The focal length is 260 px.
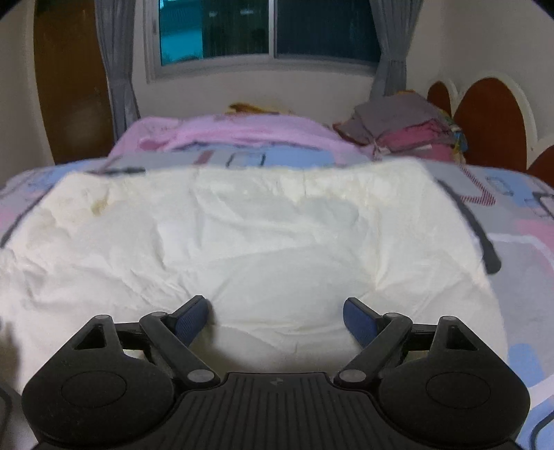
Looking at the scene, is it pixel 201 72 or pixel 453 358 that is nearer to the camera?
pixel 453 358

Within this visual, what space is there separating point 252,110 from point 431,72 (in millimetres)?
1360

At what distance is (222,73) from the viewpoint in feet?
4.798

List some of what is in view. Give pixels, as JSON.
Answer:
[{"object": "white garment", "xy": [242, 235]}, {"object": "bed", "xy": [519, 221]}]

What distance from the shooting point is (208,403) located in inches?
1.84

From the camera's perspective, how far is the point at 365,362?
0.206ft

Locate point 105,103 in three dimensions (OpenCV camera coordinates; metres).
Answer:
(-1.316, -1.041, 1.464)

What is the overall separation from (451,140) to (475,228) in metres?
1.076

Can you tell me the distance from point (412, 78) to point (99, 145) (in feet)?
8.101

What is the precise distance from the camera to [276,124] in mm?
680

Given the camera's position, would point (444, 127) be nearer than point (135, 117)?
Yes

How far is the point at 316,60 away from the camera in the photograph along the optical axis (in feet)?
4.759

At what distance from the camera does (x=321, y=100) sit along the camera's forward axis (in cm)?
159.1

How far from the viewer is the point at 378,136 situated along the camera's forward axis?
1.171 m

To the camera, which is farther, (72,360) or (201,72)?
(201,72)

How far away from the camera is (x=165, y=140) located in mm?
610

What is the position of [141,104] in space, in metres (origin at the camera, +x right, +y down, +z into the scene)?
(-1.002, -0.998, 1.533)

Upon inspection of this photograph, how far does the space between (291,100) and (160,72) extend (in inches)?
38.56
